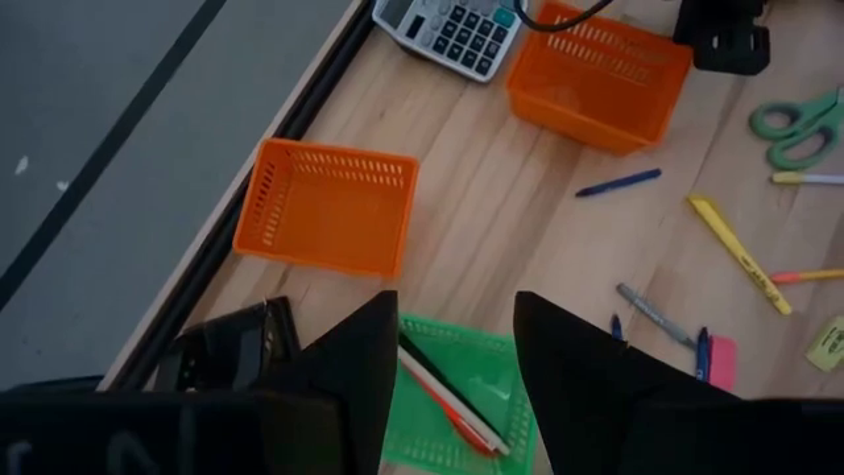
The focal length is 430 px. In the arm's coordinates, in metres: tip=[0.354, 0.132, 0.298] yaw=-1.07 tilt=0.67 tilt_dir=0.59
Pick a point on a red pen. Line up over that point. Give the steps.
Red pen: at (449, 399)
Where the gripper would land: (458, 362)
Error right in the picture: about -0.009 m
Error up in the picture: about -0.031 m
Picture right, in the arm's axes = (cos(yaw), sin(yaw)) = (cos(-1.07), sin(-1.07)) = (0.480, -0.877)
Picture up, in the arm's axes = (-sin(yaw), cos(yaw)) = (0.877, 0.480)
Move = error right * picture right + error up * picture up = -0.009 * (0.480, -0.877) + (-0.031) * (0.877, 0.480) = (-0.032, -0.007) m
Goal = tip + move = (0.354, 0.132) + (-0.032, -0.007) = (0.322, 0.125) m
Distance to move = sqrt((-0.032)^2 + (-0.007)^2) = 0.033 m
Lined up to begin with (within 0.02 m)? 0.033 >= 0.02, so no
